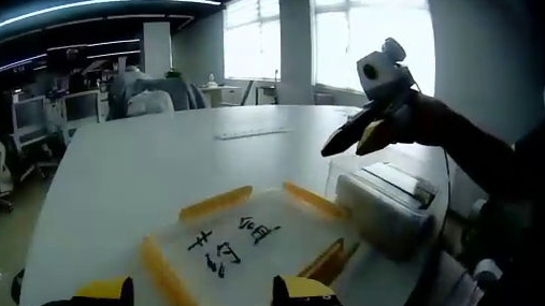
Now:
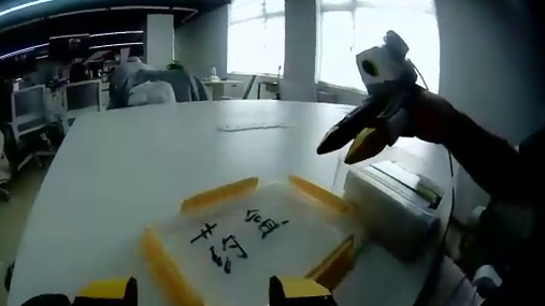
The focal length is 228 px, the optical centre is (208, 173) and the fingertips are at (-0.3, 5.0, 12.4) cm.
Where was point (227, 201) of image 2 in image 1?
[224, 209]
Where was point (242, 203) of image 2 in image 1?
[238, 210]
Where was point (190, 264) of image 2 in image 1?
[187, 270]
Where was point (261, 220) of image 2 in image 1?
[254, 227]
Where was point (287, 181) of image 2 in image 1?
[282, 188]
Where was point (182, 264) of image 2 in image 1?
[179, 271]
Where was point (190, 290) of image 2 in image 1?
[188, 295]
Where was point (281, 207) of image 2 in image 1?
[275, 213]
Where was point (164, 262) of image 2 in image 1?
[163, 271]
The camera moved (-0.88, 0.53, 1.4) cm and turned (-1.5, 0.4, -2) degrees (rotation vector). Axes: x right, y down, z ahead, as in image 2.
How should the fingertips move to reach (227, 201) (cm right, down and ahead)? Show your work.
Same point in image 1: (224, 209)
Lens distortion: small
Corrected for the turn = (224, 209) rotated by (1.5, -0.4, 2) degrees = (221, 203)
Shift in x = 221 - 227 = -6 px, too small to triangulate
Estimated depth: about 27.6 cm
Right of the camera = (x - centre x) * depth / focal length = (227 - 208) * 27.6 / 228 = 2.3 cm
Down from the camera = (y - centre y) * depth / focal length = (201 - 173) * 27.6 / 228 = 3.4 cm
From the fingertips = (right, down, depth) - fingertips = (2.3, 3.4, 27.6) - (-0.3, 5.0, 12.4) = (2.6, -1.6, 15.2) cm
Between the fingers? no
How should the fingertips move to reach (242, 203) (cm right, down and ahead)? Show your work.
Same point in image 1: (238, 210)
Lens distortion: small
Corrected for the turn = (238, 210) rotated by (1.5, -0.4, 2) degrees = (235, 205)
Shift in x = 235 - 242 = -7 px, too small to triangulate
Estimated depth: about 27.5 cm
Right of the camera = (x - centre x) * depth / focal length = (242 - 208) * 27.5 / 228 = 4.1 cm
Down from the camera = (y - centre y) * depth / focal length = (203 - 173) * 27.5 / 228 = 3.6 cm
From the fingertips = (right, down, depth) - fingertips = (4.1, 3.6, 27.5) - (-0.3, 5.0, 12.4) = (4.4, -1.4, 15.1) cm
Between the fingers? no
